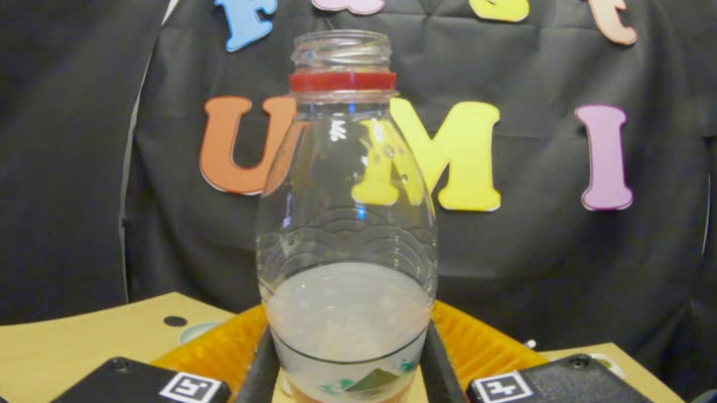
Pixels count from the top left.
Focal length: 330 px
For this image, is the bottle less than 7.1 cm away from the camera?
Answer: no
